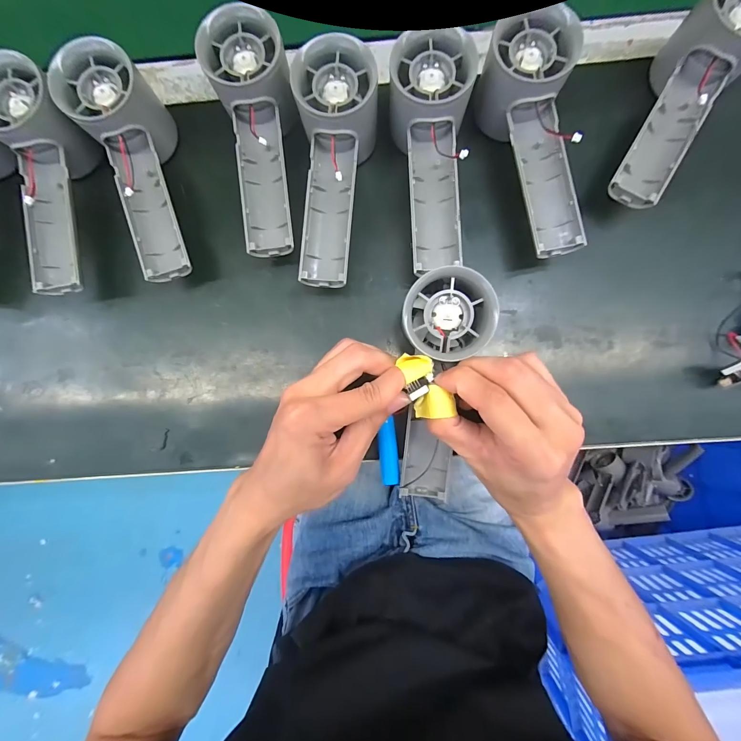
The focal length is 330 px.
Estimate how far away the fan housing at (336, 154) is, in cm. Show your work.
Endpoints: (333, 32), (333, 288)
True span ≈ 18.6 cm
Span in pixels = 288 - 32 = 256 px
Distance = focal length · true span / span in pixels = 330 · 18.6 / 256 = 24.0 cm
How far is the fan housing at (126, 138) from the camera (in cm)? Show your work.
Endpoints: (70, 40), (190, 274)
True span ≈ 19.4 cm
Span in pixels = √((190 - 70)² + (274 - 40)²) = 263 px
Distance = focal length · true span / span in pixels = 330 · 19.4 / 263 = 24.3 cm
